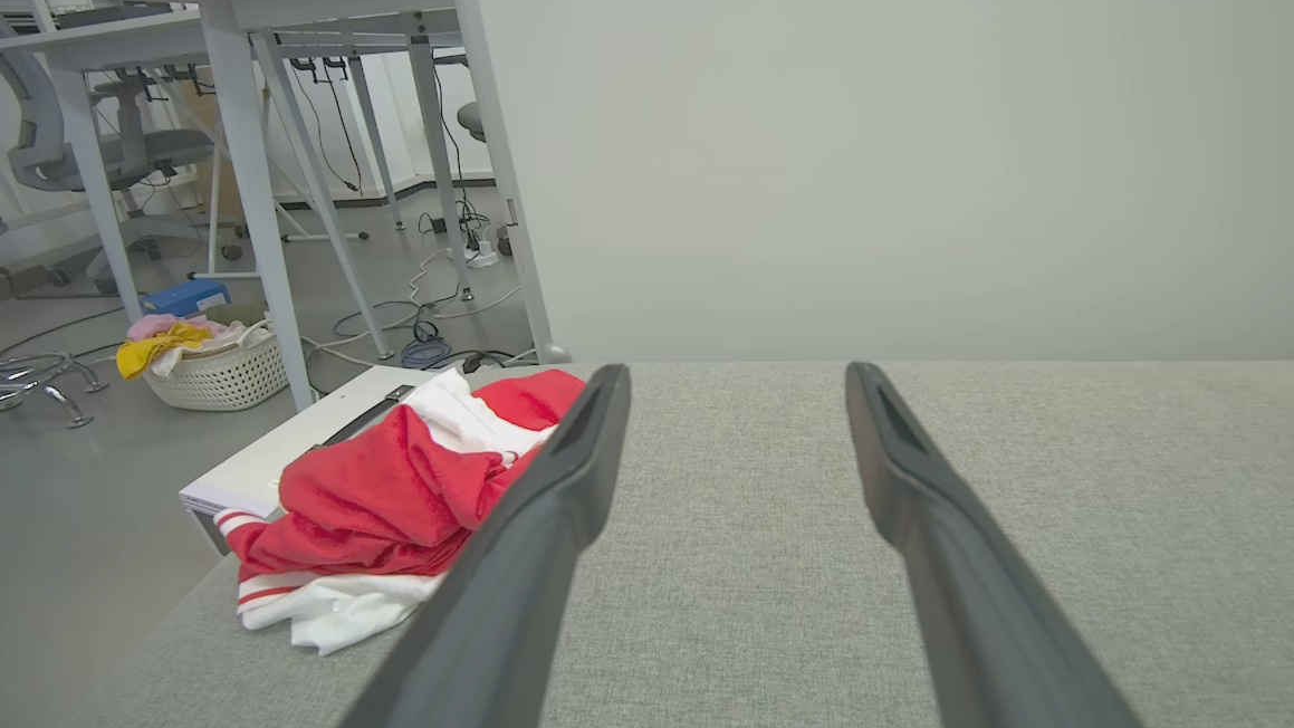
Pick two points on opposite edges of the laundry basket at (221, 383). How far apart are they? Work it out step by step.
Physical span ≈ 13.3 cm
Endpoints: (208, 353), (233, 410)
Span in the image = √((233 − 208)² + (410 − 353)²) = 62 px
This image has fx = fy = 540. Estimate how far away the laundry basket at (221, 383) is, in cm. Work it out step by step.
Distance = focal length × physical span ÷ span in the image = 540 × 13.3 ÷ 62 = 115.8 cm
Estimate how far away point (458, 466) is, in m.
0.27
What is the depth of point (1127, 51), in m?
0.52
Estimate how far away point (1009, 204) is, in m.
0.61
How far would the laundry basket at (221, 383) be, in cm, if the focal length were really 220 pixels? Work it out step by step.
Distance = focal length × physical span ÷ span in the image = 220 × 13.3 ÷ 62 = 47.2 cm
